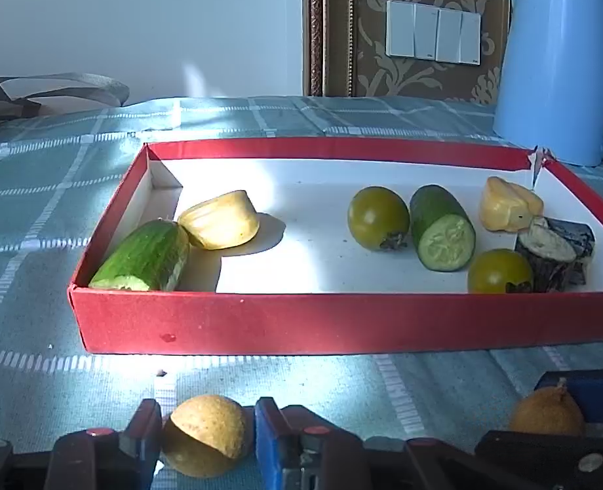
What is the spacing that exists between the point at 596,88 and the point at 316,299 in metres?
0.49

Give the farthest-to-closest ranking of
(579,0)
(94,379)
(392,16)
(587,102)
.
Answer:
(392,16) → (587,102) → (579,0) → (94,379)

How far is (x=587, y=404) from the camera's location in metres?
0.14

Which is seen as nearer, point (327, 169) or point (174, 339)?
point (174, 339)

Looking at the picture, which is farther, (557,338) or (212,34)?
(212,34)

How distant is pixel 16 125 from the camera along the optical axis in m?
0.51

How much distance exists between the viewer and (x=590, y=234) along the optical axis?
0.24m

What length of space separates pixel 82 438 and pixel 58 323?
127 mm

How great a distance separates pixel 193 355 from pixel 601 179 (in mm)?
481

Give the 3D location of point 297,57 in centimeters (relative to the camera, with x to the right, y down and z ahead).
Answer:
(0.2, -28.5, 70.9)

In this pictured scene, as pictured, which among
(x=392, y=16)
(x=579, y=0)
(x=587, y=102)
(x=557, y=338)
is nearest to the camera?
(x=557, y=338)

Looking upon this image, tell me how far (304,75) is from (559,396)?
64.0cm

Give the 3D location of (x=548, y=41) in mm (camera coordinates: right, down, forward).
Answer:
(287, -230, 467)

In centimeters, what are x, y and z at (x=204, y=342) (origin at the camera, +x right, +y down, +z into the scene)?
(-3.8, 3.9, 18.9)

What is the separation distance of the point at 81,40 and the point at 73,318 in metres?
0.61

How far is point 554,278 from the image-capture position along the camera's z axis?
220 mm

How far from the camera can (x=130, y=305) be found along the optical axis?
0.17 metres

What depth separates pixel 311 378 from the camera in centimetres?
18.9

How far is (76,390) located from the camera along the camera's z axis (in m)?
0.17

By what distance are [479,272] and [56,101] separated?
0.61 metres

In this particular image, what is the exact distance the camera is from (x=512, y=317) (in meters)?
0.20

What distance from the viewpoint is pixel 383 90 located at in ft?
2.44

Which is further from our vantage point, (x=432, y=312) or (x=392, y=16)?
(x=392, y=16)
